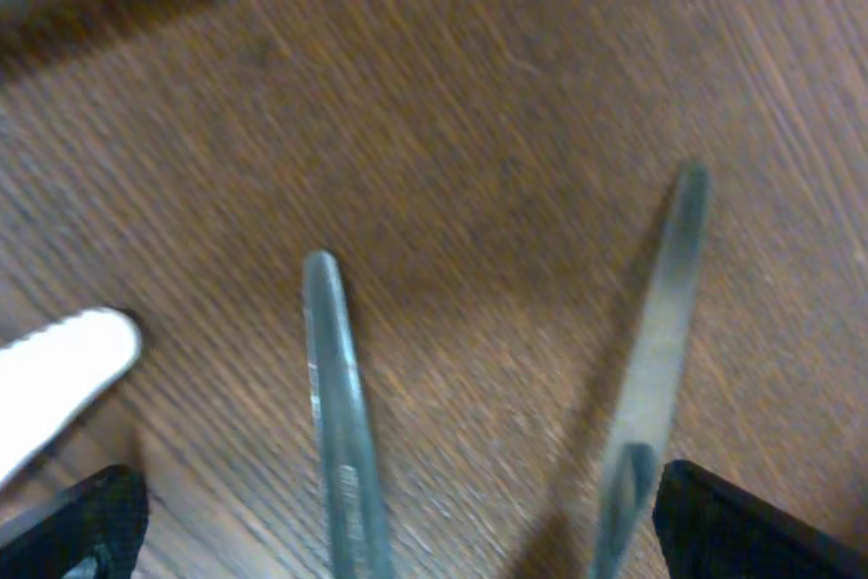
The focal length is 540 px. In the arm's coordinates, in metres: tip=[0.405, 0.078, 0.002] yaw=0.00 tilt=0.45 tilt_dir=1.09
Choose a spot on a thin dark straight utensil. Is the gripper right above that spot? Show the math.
Thin dark straight utensil: at (363, 576)
Spot straight below the gripper: (383, 463)
Offset right in the picture ≈ -0.004 m
Offset up in the picture ≈ -0.023 m
Picture right, in the arm's axes = (cos(yaw), sin(yaw)) = (cos(0.00), sin(0.00)) = (1.000, 0.000)
Picture up, in the arm's axes = (-sin(yaw), cos(yaw)) = (0.000, 1.000)
Move = offset right × picture right + offset up × picture up = -0.004 × (1.000, 0.000) + (-0.023) × (0.000, 1.000) = (-0.004, -0.023) m
Target = tip + move = (0.405, 0.078) + (-0.004, -0.023) = (0.401, 0.055) m
Distance to move = √((-0.004)² + (-0.023)²) = 0.023 m
Lined up (within 0.02 m)? 0.023 ≥ 0.02, so no
